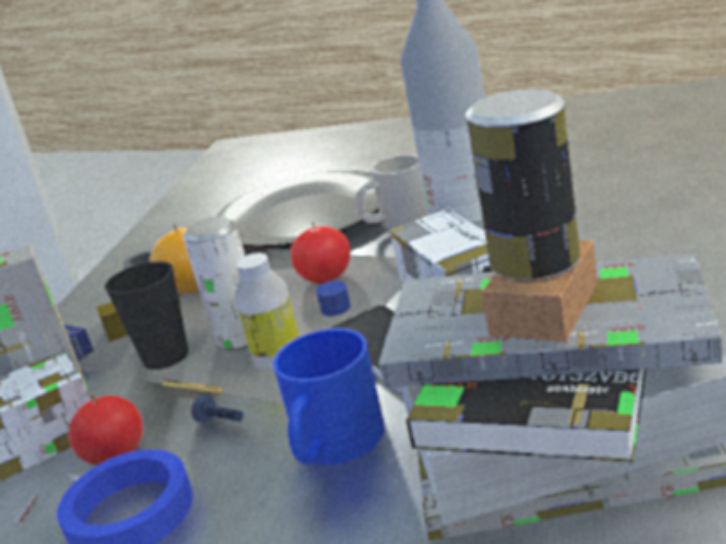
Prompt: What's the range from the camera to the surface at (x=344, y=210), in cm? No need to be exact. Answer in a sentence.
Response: In camera coordinates, the surface at (x=344, y=210) has a depth of 123 cm.

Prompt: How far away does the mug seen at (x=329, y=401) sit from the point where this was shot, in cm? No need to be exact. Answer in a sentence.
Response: Looking through the camera, the mug seen at (x=329, y=401) is about 72 cm away.

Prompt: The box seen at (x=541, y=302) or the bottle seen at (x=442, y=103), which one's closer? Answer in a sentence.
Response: Between the bottle seen at (x=442, y=103) and the box seen at (x=541, y=302), the one more in the foreground is the box.

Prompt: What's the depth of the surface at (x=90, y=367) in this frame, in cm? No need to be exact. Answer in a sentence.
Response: In camera coordinates, the surface at (x=90, y=367) has a depth of 99 cm.

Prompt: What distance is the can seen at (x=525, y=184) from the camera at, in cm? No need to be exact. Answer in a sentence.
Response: From the lens, the can seen at (x=525, y=184) is about 58 cm away.

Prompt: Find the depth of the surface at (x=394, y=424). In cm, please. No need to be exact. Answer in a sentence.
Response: The scene depth at the surface at (x=394, y=424) is 78 cm.

